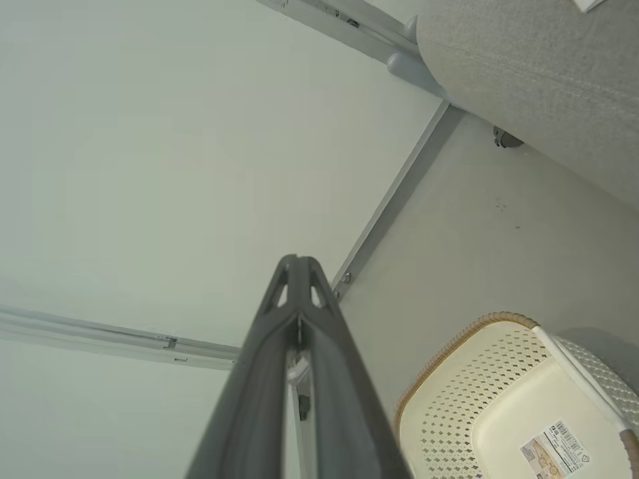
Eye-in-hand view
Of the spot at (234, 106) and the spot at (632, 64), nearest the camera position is the spot at (632, 64).
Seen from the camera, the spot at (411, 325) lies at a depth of 30.2 inches.
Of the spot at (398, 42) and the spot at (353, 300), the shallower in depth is the spot at (398, 42).
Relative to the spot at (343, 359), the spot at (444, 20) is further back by 10.8 inches.
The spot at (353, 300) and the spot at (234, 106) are 25.4 inches apart.
